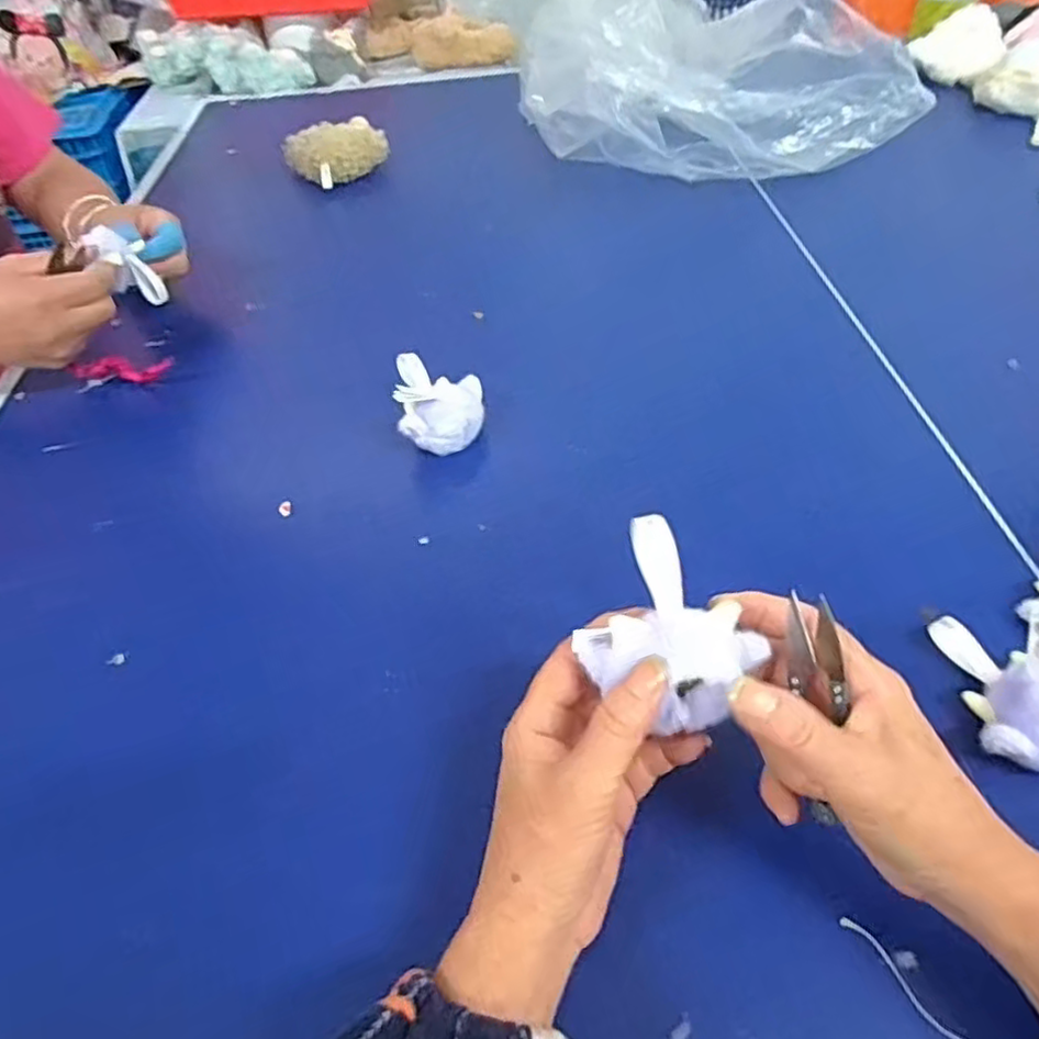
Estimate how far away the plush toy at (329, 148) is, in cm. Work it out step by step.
Edge pixels: (288, 166), (386, 136)
Actual span ≈ 13.0 cm
Span in the image = √((386 - 288)² + (166 - 136)²) = 102 px
Focal length ≈ 720 px
Depth = focal length × actual span / span in the image = 720 × 13.0 / 102 = 91.8 cm
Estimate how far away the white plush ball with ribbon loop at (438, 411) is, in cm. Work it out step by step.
Edge pixels: (417, 355), (417, 448)
Actual span ≈ 7.2 cm
Span in the image = 448 - 355 = 93 px
Depth = focal length × actual span / span in the image = 720 × 7.2 / 93 = 55.7 cm
